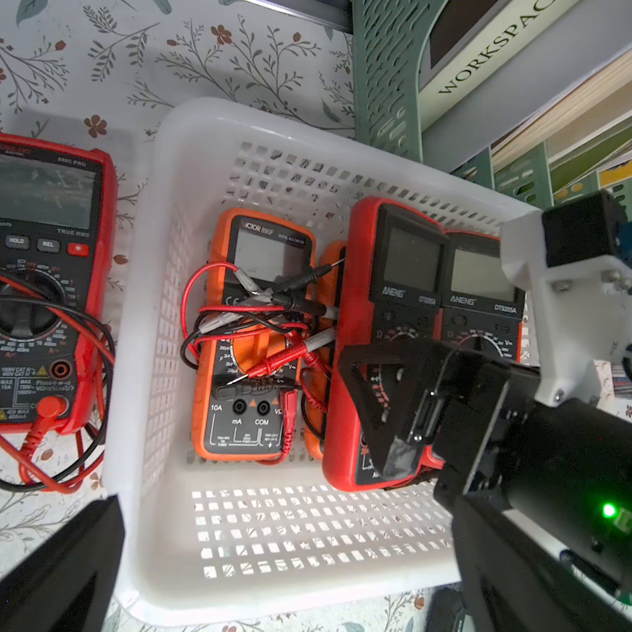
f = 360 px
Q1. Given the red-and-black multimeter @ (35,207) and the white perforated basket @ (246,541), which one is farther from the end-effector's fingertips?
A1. The red-and-black multimeter.

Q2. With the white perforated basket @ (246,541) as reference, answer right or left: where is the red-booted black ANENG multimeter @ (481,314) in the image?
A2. Right.

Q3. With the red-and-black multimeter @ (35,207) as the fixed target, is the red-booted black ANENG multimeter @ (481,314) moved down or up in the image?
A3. Up.

